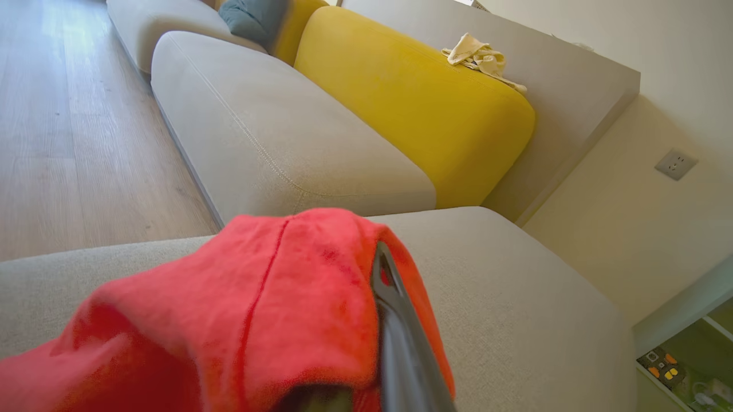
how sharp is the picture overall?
a bit soft and blurry
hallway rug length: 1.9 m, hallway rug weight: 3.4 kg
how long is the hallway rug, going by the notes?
1.9 m
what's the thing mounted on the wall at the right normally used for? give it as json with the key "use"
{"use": "plugging in electrical devices"}
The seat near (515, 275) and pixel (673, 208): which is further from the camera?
pixel (673, 208)
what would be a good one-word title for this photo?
sofa
